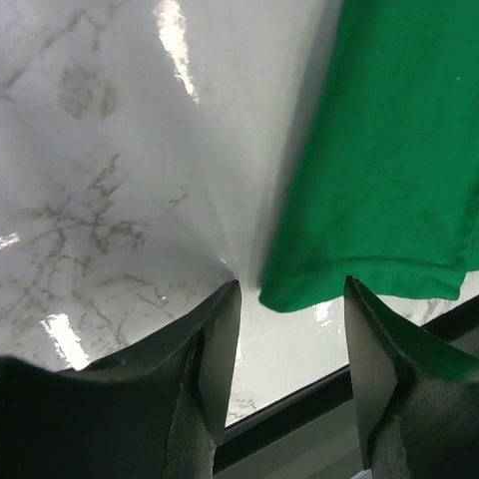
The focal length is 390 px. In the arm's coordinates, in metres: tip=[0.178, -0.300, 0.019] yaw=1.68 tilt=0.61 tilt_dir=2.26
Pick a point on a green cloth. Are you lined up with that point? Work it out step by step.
Green cloth: at (462, 112)
Where the gripper would land if it went straight down: (288, 288)
Offset right in the picture ≈ 0.078 m
Offset up in the picture ≈ 0.057 m
Picture right, in the arm's axes = (cos(yaw), sin(yaw)) = (cos(1.68), sin(1.68)) = (-0.109, 0.994)
Picture up, in the arm's axes = (-sin(yaw), cos(yaw)) = (-0.994, -0.109)
Move = offset right × picture right + offset up × picture up = 0.078 × (-0.109, 0.994) + 0.057 × (-0.994, -0.109) = (-0.065, 0.071) m
Target = tip + move = (0.178, -0.300) + (-0.065, 0.071) = (0.113, -0.229) m
Length of the move = √((-0.065)² + 0.071²) = 0.096 m
Lined up (within 0.02 m)? 0.096 ≥ 0.02, so no
